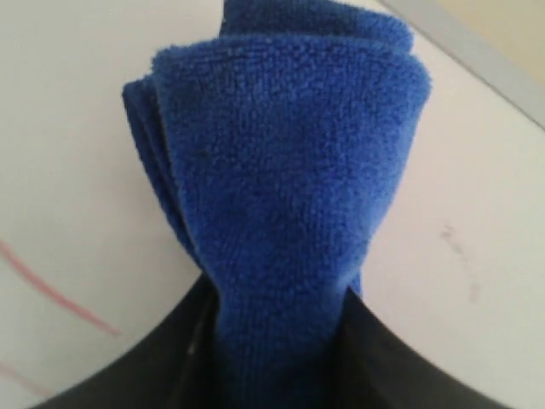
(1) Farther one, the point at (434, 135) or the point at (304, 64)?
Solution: the point at (434, 135)
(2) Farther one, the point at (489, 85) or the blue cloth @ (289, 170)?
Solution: the point at (489, 85)
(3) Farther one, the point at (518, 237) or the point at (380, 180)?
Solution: the point at (518, 237)
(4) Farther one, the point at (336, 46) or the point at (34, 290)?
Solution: the point at (34, 290)
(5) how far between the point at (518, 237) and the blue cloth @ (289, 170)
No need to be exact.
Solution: 13 cm
